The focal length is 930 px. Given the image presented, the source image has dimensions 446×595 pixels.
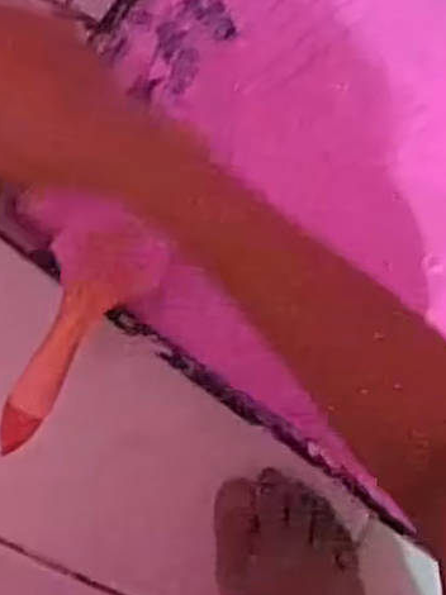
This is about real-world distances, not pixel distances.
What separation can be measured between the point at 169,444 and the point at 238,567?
85 mm

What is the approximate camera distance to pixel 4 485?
1.938 ft

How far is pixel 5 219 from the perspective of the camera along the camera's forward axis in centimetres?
51.8

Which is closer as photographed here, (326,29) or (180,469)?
(326,29)

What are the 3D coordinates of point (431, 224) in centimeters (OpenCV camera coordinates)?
(12.0, -4.2, 52.9)

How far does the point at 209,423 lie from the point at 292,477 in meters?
0.06

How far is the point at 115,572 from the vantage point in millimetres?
585

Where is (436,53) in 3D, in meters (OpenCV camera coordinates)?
(0.118, -0.135, 0.507)

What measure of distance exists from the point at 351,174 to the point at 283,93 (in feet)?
0.20

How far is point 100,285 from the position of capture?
0.50 meters

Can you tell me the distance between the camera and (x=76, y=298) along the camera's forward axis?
49.8 cm

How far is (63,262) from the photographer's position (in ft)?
1.66

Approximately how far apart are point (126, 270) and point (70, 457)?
147mm

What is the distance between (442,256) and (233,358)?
0.14 metres

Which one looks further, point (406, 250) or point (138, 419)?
point (138, 419)

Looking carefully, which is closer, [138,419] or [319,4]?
[319,4]

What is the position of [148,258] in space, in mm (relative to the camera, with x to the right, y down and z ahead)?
(-39, -21, 514)

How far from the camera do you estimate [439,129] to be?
0.52 m

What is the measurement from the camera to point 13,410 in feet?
1.56

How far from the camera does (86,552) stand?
58.9 cm

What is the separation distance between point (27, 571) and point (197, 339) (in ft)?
0.63
